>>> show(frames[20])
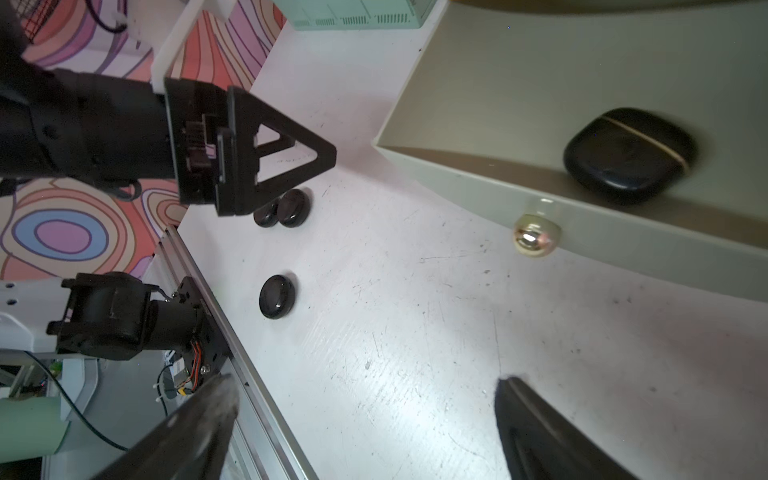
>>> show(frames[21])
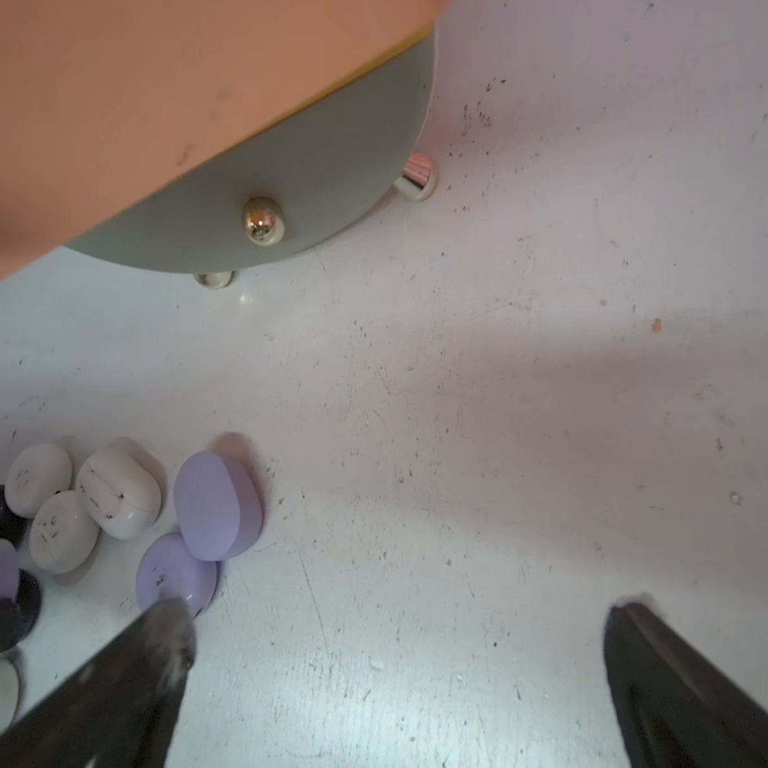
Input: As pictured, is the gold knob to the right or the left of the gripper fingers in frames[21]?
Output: Left
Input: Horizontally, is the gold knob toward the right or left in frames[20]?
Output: Right
